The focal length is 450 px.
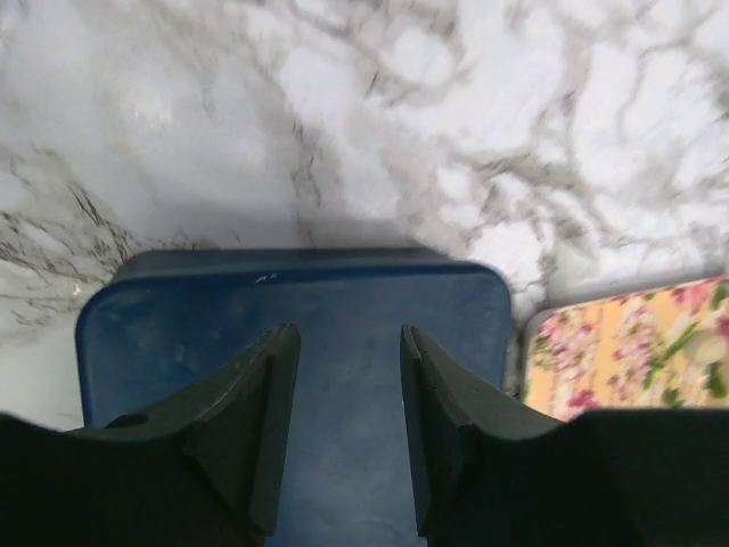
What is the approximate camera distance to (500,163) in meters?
0.262

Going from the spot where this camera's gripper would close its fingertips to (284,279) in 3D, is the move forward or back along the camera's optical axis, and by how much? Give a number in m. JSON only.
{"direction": "forward", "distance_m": 0.027}

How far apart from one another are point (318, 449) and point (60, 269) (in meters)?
0.144

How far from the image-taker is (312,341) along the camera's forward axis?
186 mm

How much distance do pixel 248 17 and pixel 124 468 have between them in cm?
20.7

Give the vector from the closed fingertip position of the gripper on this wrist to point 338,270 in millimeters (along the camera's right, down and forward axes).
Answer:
(-5, -22, 37)

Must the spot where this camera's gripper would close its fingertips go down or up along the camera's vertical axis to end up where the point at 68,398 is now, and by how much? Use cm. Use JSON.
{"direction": "down", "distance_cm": 4.1}

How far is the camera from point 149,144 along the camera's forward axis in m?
0.201

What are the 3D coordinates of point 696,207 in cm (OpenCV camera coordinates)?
(24.1, -5.2, 32.4)

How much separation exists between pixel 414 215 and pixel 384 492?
0.479 feet

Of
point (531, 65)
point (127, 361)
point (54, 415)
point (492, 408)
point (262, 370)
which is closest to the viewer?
point (492, 408)

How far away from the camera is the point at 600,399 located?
1.122ft

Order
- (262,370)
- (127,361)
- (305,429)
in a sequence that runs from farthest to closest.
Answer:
(305,429), (127,361), (262,370)

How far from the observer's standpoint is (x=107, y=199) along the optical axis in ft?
0.663

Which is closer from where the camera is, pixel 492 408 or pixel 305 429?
pixel 492 408

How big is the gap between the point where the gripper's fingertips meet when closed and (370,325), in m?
0.044

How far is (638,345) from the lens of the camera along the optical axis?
33.9cm

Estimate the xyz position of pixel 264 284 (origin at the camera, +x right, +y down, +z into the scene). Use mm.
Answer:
(-40, 2, 174)

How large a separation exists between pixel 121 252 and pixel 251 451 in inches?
6.00

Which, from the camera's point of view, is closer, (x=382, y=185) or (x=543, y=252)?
(x=382, y=185)

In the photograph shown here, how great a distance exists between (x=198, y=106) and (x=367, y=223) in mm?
101

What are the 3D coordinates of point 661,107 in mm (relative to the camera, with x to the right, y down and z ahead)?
(191, -112, 288)

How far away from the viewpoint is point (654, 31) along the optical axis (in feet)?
0.887

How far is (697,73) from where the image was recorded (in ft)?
0.952

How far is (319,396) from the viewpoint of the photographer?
193 mm

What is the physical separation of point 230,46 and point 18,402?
0.649ft

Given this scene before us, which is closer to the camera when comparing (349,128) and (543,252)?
(349,128)
